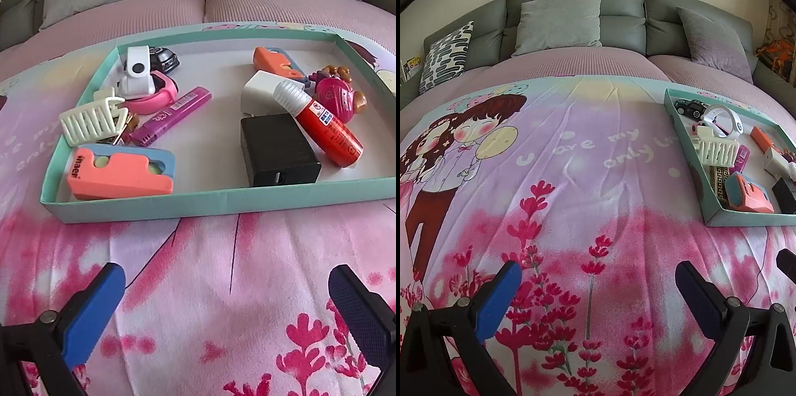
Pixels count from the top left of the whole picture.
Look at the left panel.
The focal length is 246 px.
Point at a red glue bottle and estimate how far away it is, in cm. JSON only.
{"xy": [320, 122], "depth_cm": 15.2}
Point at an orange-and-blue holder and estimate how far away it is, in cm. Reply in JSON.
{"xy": [120, 173], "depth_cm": 14.0}
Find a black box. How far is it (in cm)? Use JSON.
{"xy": [278, 149], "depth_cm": 14.5}
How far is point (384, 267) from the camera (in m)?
0.13
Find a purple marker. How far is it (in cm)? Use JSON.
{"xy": [172, 115], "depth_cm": 19.0}
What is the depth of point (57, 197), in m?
0.15
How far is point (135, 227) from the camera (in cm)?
15.1
